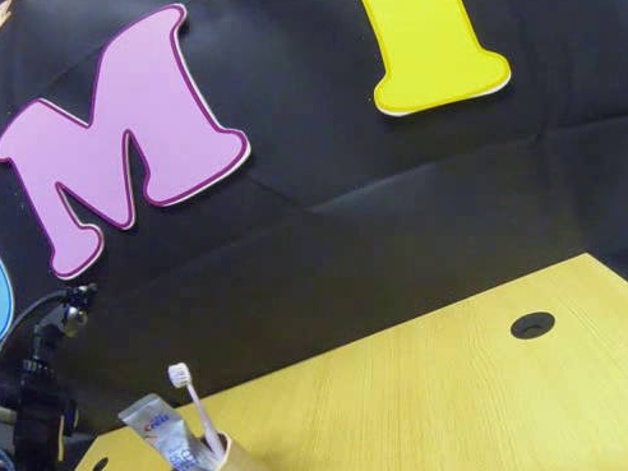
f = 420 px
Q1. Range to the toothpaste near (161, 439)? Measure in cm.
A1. 27.1 cm

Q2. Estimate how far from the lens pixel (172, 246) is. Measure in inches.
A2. 21.7 in

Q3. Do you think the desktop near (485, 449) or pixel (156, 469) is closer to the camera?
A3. the desktop near (485, 449)

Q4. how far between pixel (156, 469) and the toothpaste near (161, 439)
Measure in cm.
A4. 34.3 cm

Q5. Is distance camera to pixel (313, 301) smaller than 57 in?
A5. yes

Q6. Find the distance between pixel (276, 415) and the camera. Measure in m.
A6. 0.498 m

